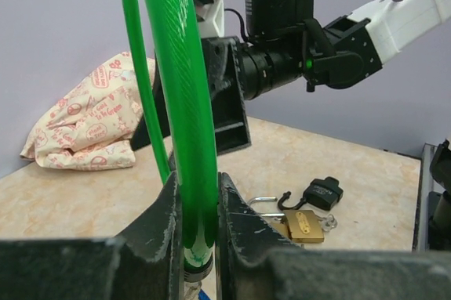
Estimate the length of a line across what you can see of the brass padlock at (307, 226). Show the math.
True size ≈ 5.3 cm
Edge pixels: (287, 226), (320, 226)
Apparent size = 320 − 287 = 33 px
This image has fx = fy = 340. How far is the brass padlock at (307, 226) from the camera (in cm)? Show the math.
Distance from the camera = focal length × true size ÷ apparent size = 340 × 5.3 ÷ 33 = 54.6 cm
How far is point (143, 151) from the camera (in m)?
0.757
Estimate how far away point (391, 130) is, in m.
0.825
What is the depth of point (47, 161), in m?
0.656
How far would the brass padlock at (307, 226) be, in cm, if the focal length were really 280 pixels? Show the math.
Distance from the camera = focal length × true size ÷ apparent size = 280 × 5.3 ÷ 33 = 45.0 cm
